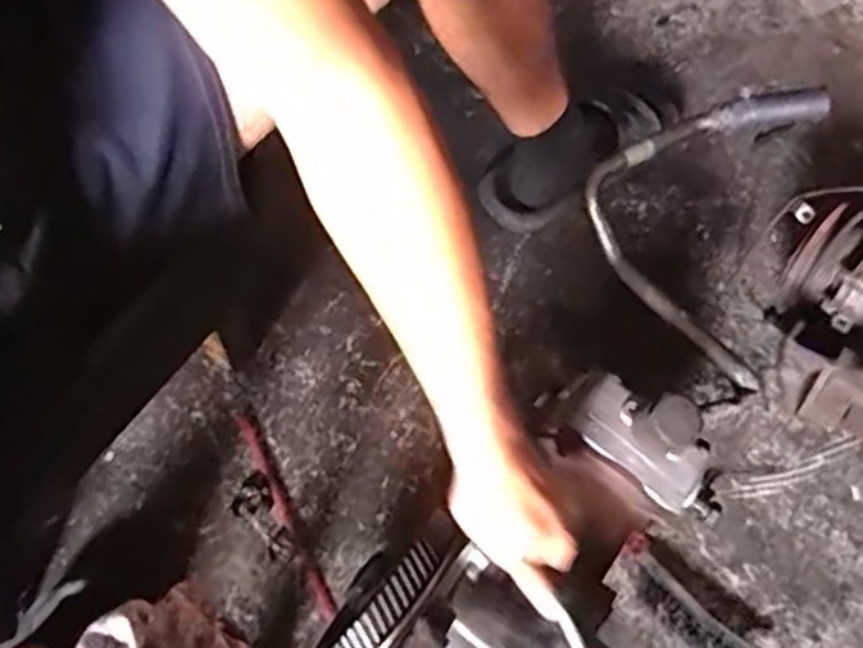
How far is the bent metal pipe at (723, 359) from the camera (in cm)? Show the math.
Opposite edges: (750, 93), (750, 394)
Real size ≈ 27.7 cm
Size in the image = 394 − 93 = 301 px
Focal length ≈ 770 px
Depth = focal length × real size / size in the image = 770 × 27.7 / 301 = 70.9 cm
